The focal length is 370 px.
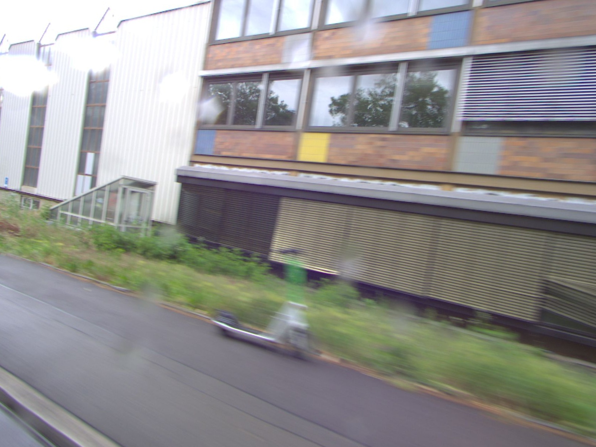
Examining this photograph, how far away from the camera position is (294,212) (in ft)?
39.3

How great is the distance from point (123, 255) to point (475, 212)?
28.9ft

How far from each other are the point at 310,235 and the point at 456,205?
14.0 ft

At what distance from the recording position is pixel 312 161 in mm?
12424

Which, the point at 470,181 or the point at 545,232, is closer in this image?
the point at 545,232

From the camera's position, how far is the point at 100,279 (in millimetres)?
6575

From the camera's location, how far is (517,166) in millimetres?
9642

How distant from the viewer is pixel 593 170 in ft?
29.3

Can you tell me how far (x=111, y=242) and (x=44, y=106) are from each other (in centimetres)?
1671

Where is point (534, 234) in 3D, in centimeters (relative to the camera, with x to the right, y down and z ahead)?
(556, 26, 894)

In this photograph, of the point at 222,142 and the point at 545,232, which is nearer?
the point at 545,232

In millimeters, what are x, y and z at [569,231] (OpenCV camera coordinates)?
(6083, 189, 8552)

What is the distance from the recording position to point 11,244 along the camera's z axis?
7824 millimetres

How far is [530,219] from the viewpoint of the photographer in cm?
891

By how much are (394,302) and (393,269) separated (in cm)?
114

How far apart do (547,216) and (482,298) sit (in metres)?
2.31

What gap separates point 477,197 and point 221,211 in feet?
27.5

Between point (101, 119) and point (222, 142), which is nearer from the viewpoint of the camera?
point (222, 142)

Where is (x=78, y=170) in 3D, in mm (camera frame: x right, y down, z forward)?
(-11819, -2728, 19251)

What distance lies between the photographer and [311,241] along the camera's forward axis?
11615 mm

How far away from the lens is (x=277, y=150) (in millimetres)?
13164

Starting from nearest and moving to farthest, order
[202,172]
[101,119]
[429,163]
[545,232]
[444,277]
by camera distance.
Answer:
[545,232] → [444,277] → [429,163] → [202,172] → [101,119]

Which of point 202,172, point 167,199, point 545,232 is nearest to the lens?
point 545,232
